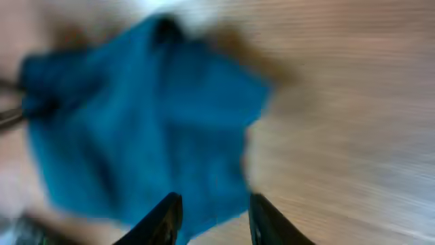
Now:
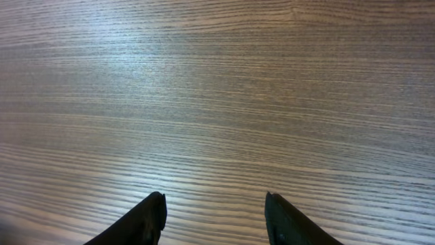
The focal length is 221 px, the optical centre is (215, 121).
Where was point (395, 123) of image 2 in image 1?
out of view
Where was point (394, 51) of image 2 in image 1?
out of view
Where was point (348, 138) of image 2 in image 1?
out of view
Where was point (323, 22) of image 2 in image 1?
out of view
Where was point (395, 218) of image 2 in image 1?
out of view
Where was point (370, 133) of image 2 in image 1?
out of view
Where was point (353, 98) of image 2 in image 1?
out of view
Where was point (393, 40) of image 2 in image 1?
out of view
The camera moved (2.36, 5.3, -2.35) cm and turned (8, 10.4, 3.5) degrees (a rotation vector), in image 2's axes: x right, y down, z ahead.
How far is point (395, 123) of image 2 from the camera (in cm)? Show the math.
In image 1: out of view, so can't triangulate
Depth ≈ 17.2 cm
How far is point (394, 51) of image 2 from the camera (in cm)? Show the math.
In image 1: out of view, so can't triangulate
Depth ≈ 16.3 cm
